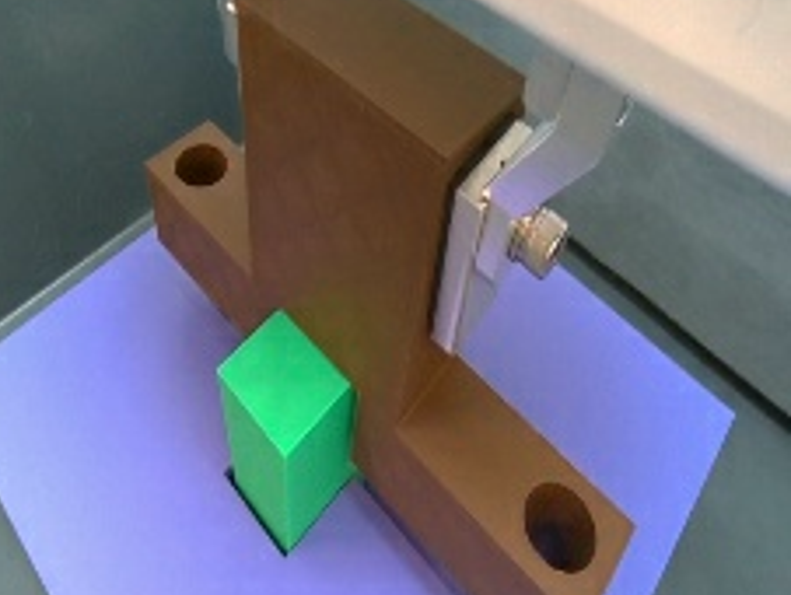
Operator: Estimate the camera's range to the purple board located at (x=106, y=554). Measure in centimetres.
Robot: 19 centimetres.
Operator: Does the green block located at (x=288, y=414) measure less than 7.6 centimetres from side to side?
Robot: Yep.
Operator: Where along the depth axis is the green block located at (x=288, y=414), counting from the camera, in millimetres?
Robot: 154 millimetres.
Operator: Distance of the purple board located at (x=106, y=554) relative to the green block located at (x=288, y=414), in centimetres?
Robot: 8 centimetres.
